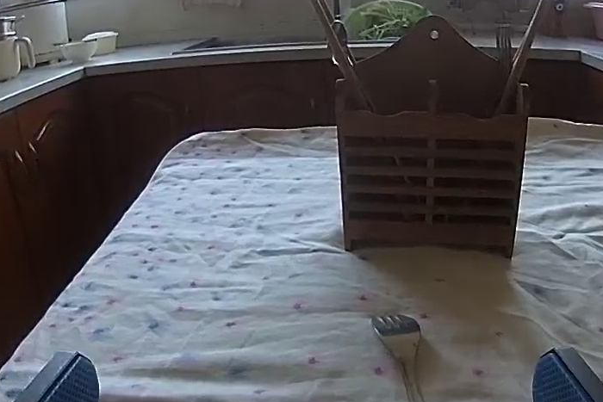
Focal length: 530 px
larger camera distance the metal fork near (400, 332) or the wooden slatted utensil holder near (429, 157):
The wooden slatted utensil holder.
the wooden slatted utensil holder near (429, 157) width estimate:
14.4 centimetres.
